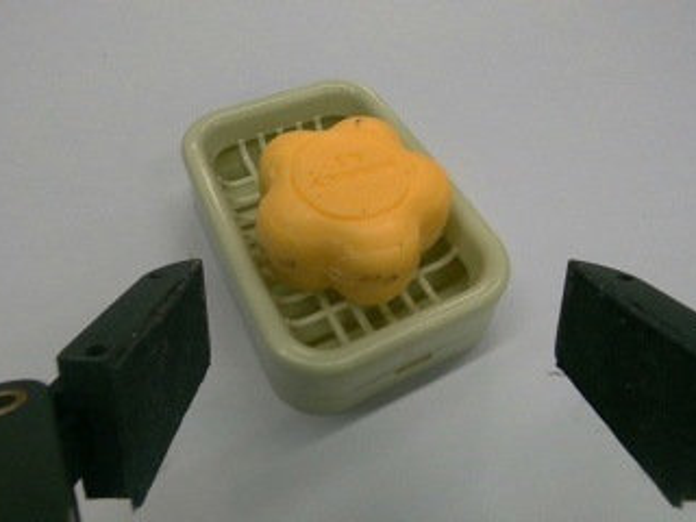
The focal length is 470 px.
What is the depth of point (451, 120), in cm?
24.0
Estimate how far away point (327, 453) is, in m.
0.149
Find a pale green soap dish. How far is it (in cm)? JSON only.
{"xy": [320, 375], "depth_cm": 13.5}
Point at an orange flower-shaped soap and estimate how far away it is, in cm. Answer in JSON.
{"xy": [357, 192], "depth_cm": 14.2}
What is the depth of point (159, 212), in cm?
20.2
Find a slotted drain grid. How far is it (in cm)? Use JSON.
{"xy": [327, 322], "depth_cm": 15.7}
